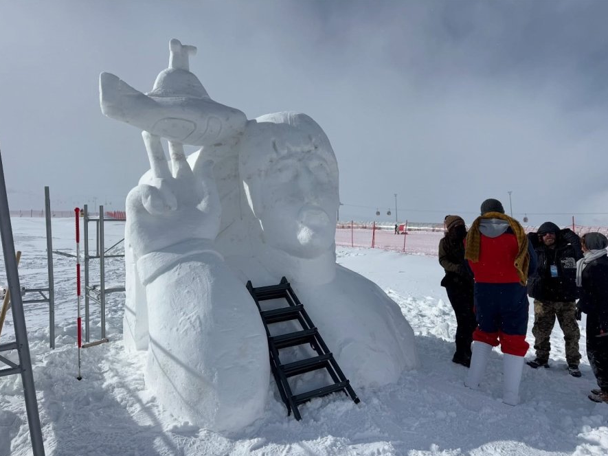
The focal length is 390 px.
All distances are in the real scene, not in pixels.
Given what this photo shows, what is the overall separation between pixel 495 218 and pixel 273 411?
2.31m

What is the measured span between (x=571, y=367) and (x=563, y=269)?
98 centimetres

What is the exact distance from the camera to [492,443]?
2.46 metres

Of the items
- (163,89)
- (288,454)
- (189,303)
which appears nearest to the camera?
(288,454)

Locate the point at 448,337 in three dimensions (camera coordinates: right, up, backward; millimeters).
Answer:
(1872, -1415, -4987)

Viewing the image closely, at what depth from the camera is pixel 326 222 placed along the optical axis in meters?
3.46

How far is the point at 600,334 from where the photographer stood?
318 centimetres

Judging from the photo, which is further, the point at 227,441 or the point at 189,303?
the point at 189,303

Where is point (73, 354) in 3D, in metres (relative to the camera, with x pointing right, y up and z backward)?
(-2.42, -1.32, -4.06)

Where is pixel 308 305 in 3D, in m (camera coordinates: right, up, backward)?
(0.04, -0.70, -3.48)

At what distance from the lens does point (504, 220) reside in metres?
3.16

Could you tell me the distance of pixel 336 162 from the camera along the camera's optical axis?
3769mm

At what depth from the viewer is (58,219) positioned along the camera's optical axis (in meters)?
47.3

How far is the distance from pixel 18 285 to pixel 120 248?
17.4 metres

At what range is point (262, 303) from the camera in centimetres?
348

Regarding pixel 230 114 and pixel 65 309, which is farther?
pixel 65 309

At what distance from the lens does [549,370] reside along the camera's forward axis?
3.88 metres

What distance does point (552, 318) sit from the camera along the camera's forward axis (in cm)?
402

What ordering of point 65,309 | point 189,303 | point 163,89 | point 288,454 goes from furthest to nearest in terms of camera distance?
point 65,309 → point 163,89 → point 189,303 → point 288,454

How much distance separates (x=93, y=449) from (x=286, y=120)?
9.52 ft

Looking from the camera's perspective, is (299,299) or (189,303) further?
(299,299)

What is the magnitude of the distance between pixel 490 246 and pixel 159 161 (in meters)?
2.96

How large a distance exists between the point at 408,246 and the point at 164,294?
14.9 meters
